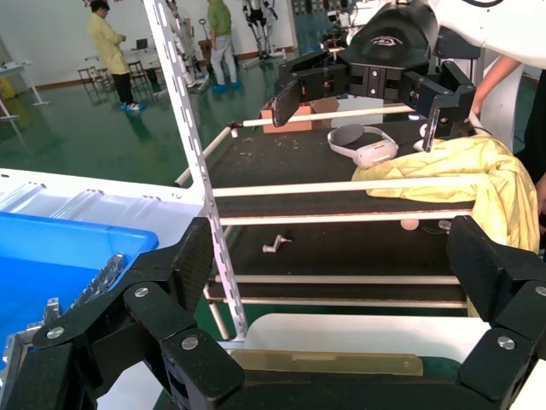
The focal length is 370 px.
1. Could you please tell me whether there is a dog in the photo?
No, there is no dog in view.
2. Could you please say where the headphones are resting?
The headphones are on the dark top surface of the rack, next to the yellow cloth.
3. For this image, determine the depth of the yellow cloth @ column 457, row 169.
1.10 m
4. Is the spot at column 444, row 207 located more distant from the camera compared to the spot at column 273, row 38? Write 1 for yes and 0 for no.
0
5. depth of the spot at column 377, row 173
1.25 m
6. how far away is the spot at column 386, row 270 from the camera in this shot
1.47 m
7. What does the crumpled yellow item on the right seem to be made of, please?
Fabric
